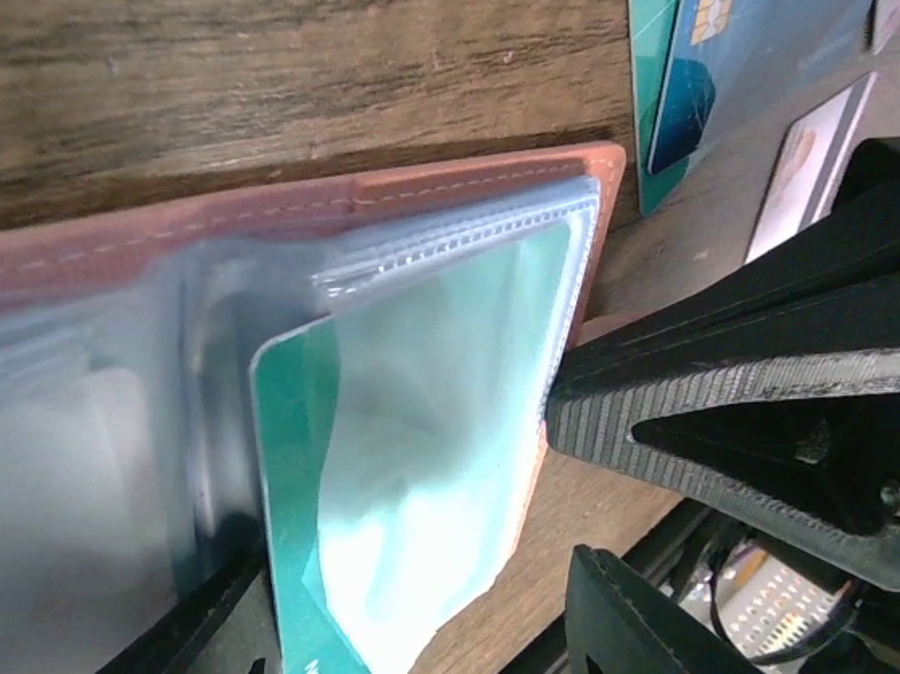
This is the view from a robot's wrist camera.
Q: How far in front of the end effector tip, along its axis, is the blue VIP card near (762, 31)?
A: 6.6 cm
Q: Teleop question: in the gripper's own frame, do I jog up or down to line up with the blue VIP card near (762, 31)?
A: up
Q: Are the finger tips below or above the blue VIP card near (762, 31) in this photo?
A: below
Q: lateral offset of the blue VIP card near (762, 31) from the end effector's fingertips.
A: 6.6 cm to the right
